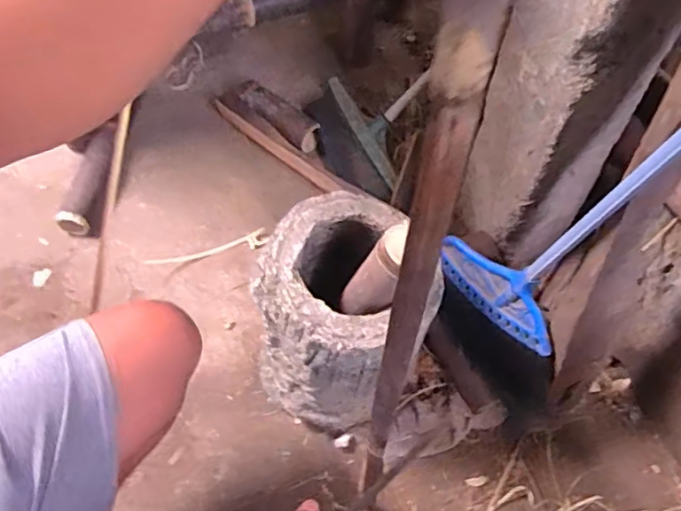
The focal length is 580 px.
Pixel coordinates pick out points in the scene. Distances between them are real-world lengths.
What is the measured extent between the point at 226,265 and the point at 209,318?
0.357 ft

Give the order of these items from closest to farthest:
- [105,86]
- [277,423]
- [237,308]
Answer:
[105,86] → [277,423] → [237,308]

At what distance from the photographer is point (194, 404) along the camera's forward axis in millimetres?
988

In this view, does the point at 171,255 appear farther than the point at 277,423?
Yes

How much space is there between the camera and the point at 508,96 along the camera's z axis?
0.870 m

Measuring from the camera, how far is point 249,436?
0.967m

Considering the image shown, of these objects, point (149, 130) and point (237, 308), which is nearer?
point (237, 308)

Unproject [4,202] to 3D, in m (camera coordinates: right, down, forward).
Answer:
(-0.696, -0.109, 1.200)

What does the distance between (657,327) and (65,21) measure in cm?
97.3

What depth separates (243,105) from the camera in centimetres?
129.8

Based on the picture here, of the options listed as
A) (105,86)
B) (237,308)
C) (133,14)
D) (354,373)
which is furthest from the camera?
(237,308)

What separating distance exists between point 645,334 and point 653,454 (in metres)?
0.202

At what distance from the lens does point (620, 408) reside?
101.8 cm

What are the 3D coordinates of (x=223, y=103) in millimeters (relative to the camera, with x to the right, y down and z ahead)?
(-267, -346, 1318)

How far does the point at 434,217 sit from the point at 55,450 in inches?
17.59

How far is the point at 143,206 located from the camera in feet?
3.946

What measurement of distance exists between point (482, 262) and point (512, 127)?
0.698ft

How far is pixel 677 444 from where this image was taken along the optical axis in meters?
0.948

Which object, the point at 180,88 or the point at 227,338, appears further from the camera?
the point at 180,88

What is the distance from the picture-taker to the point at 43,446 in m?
0.553

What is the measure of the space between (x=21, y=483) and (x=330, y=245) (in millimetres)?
459

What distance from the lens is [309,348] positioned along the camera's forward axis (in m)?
0.720

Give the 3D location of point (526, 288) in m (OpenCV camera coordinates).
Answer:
(0.260, 0.047, 0.810)
